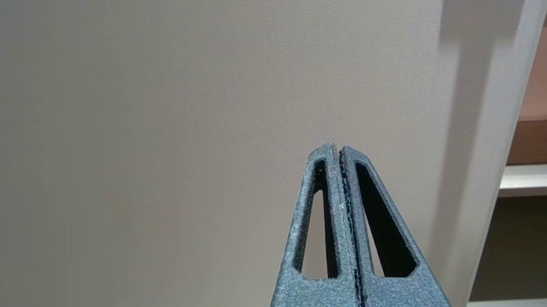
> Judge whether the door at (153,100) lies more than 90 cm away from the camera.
no
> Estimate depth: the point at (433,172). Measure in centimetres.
46.1 cm
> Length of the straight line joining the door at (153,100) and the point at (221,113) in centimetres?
7.0 cm
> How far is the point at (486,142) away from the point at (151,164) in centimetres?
37.9 cm
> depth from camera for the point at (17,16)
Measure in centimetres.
38.8 cm
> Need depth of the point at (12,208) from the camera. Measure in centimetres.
50.0 cm
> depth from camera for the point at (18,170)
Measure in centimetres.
47.3 cm
